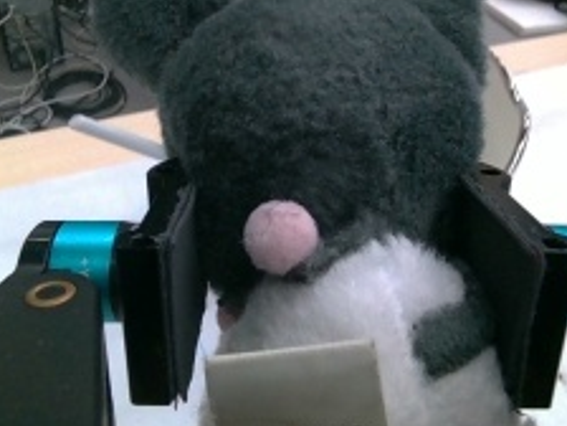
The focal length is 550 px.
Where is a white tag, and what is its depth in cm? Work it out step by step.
Pixel: (297, 396)
Opposite edges: (215, 422), (384, 404)
Size in pixels = √((384 - 215)² + (422 - 404)²) = 170 px
Real size ≈ 2.0 cm
Distance = focal length · real size / size in pixels = 550 · 2.0 / 170 = 6.5 cm
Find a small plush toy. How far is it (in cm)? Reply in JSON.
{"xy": [315, 77], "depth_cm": 7.9}
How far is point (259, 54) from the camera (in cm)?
8.1
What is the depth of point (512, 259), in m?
0.074
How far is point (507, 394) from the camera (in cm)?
7.6
